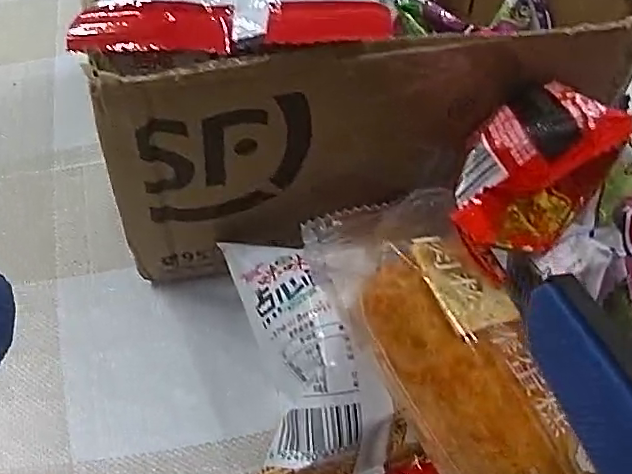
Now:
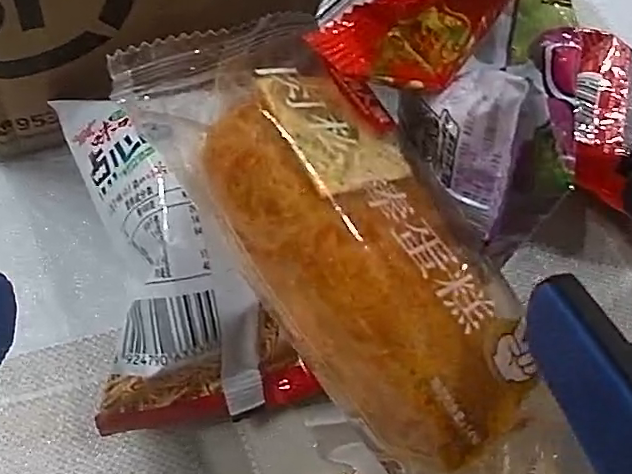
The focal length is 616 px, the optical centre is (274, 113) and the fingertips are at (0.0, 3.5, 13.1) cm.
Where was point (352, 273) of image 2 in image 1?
[477, 391]
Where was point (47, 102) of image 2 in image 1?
[215, 243]
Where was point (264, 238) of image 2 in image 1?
[410, 364]
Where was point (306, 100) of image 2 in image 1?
[448, 262]
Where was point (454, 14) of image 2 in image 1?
[559, 195]
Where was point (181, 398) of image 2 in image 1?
out of view
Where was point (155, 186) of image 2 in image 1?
[315, 320]
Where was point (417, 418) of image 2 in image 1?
out of view
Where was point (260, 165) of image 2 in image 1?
[410, 310]
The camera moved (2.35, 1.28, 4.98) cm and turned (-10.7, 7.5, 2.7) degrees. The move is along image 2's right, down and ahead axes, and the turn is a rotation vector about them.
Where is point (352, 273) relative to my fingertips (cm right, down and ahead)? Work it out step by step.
In image 1: (477, 391)
Lens distortion: too large to triangulate
Depth ≈ 12.5 cm
Right of the camera = (x - centre x) × depth / focal length = (352 - 274) × 12.5 / 616 = 1.6 cm
Down from the camera = (y - centre y) × depth / focal length = (273 - 113) × 12.5 / 616 = 3.2 cm
From the fingertips = (right, down, depth) - fingertips = (1.6, 3.2, 12.5) - (0.0, 3.5, 13.1) = (1.6, -0.3, -0.6) cm
Between the fingers? yes
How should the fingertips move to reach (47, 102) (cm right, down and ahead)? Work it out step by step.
In image 1: (215, 243)
Lens distortion: too large to triangulate
Depth ≈ 21.2 cm
Right of the camera ≈ -8.2 cm
Down from the camera ≈ -0.4 cm
From the fingertips = (right, down, depth) - fingertips = (-8.2, -0.4, 21.2) - (0.0, 3.5, 13.1) = (-8.2, -3.9, 8.1) cm
Between the fingers? no
